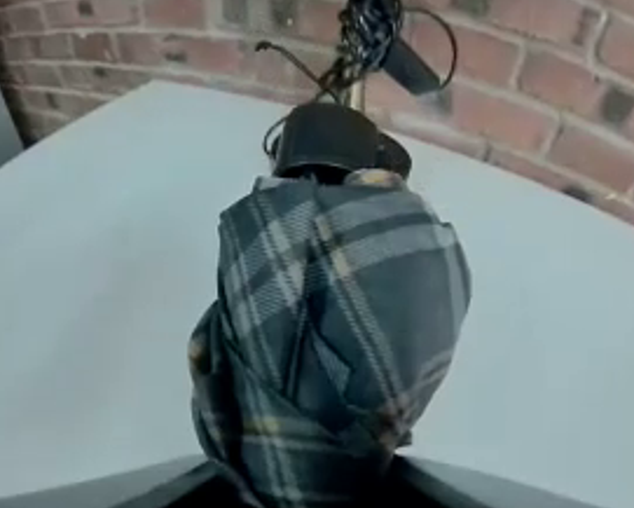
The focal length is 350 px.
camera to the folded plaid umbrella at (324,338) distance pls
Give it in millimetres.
78 millimetres
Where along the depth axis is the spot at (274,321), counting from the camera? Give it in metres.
0.080 metres
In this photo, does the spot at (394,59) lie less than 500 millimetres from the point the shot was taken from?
yes
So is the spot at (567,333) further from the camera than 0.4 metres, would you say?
no
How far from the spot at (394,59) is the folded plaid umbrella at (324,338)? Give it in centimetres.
24.3 centimetres
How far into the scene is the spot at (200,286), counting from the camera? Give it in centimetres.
23.1 centimetres
